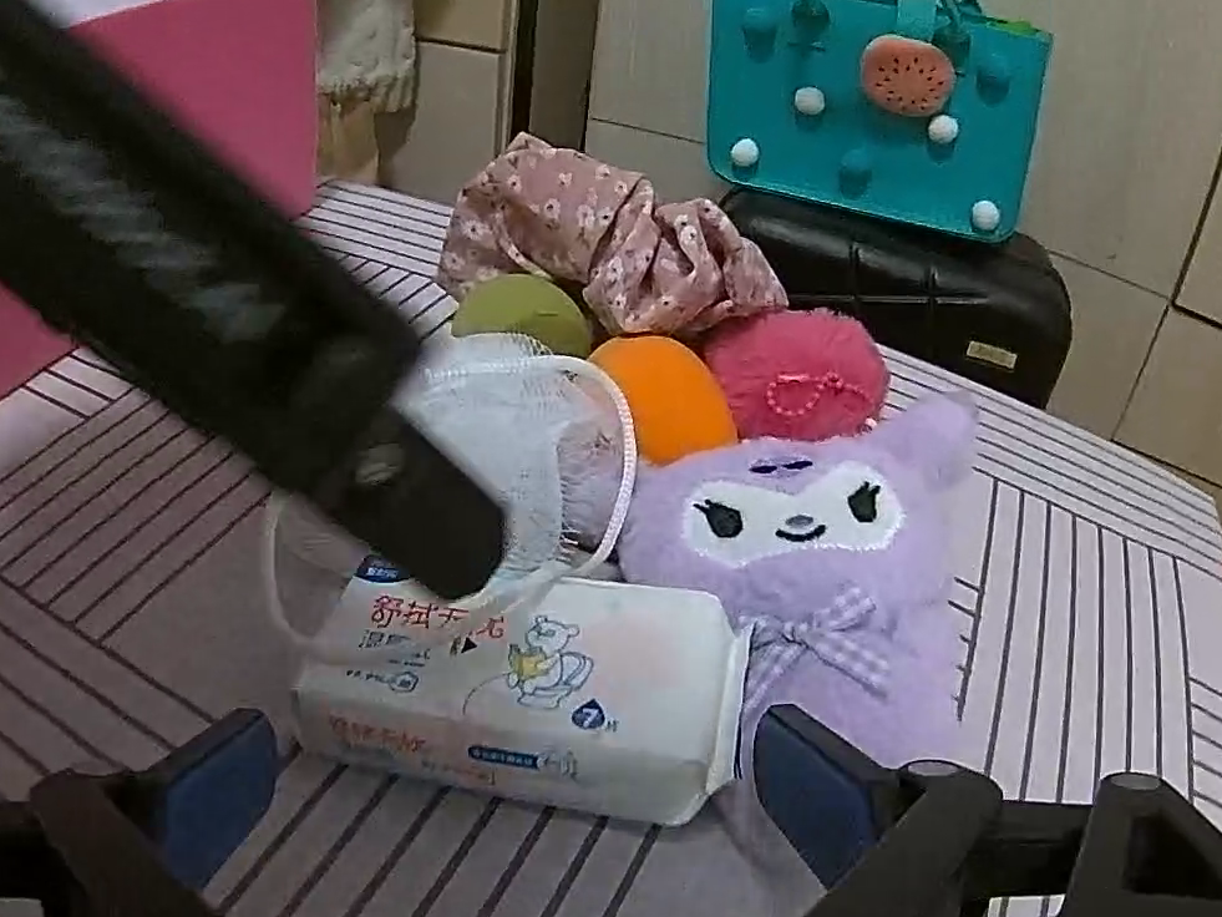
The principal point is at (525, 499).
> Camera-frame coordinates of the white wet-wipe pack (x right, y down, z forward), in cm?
(1.5, 3.2, 15.7)
